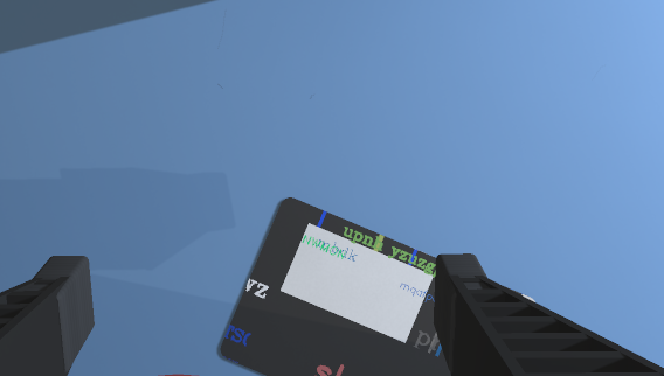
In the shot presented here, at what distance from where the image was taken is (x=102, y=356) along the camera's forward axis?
23.4 centimetres

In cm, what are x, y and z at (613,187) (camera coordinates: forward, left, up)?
(24.1, -8.8, 0.0)

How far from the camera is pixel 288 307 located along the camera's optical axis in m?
0.24

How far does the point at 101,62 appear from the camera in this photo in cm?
23.0

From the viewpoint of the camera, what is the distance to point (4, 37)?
0.746 feet

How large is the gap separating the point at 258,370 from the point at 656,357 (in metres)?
0.12

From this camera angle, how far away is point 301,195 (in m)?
0.23

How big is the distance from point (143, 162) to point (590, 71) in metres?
0.14

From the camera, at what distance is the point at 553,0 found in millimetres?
237

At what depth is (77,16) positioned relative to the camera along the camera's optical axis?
0.749 ft

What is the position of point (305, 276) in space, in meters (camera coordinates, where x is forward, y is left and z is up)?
(0.236, 0.008, -0.027)

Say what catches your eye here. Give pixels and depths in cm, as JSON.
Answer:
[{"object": "card", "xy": [340, 312], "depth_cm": 23.7}]

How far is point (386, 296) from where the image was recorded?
237 mm
